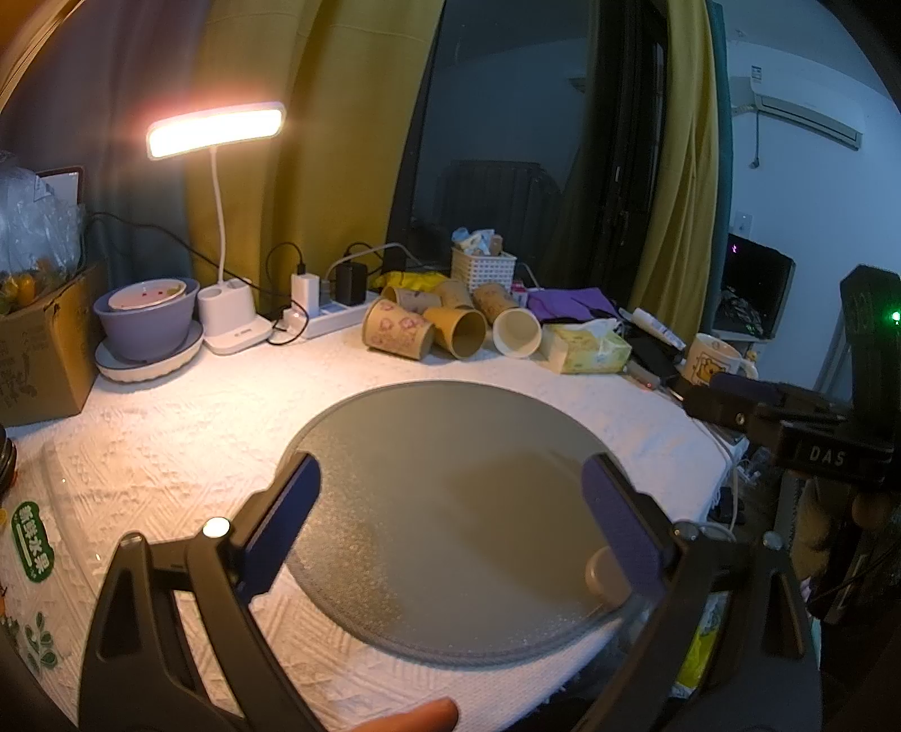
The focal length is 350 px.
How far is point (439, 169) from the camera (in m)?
0.638
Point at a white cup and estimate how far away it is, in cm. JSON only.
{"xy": [517, 333], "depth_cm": 50.1}
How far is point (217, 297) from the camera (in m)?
0.394
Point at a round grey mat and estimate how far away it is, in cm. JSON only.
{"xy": [451, 495], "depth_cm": 25.9}
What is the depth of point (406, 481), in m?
0.267
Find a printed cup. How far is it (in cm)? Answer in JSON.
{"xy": [397, 337], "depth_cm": 43.7}
